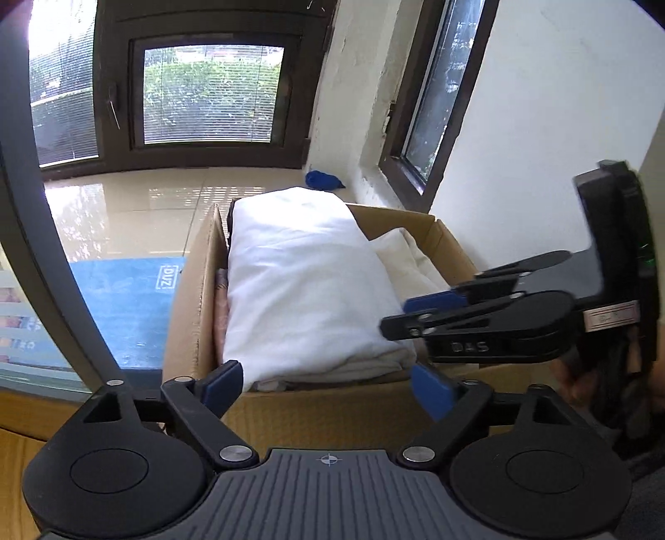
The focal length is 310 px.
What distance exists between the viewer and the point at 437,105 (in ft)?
1.956

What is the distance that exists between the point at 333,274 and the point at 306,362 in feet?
0.246

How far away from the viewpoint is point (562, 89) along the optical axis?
0.733 ft

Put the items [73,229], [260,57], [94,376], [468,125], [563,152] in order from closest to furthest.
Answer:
[94,376]
[563,152]
[468,125]
[73,229]
[260,57]

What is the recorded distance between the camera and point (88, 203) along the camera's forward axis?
0.704 m

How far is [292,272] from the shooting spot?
23.9 centimetres

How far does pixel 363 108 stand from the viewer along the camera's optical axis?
790 millimetres

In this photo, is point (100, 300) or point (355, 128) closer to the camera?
point (100, 300)

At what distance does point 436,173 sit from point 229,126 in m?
0.721

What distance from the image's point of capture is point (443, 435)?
0.068m

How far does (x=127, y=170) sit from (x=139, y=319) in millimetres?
799

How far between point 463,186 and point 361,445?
0.396 metres

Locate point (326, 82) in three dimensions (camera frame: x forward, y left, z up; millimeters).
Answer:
(787, 17, 605)

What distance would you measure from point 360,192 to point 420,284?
0.606 meters

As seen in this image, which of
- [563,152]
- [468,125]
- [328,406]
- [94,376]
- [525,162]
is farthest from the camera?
[468,125]

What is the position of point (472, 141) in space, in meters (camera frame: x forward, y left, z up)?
(0.399, -0.210, 0.217)

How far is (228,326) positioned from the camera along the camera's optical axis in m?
0.224

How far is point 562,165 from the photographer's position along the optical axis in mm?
250

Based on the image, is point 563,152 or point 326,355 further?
point 563,152

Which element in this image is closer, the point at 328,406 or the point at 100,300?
the point at 328,406

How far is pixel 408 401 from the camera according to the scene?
20.7 cm

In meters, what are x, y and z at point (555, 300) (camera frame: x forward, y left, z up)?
(0.119, -0.104, -0.007)

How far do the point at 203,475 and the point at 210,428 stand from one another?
18 millimetres
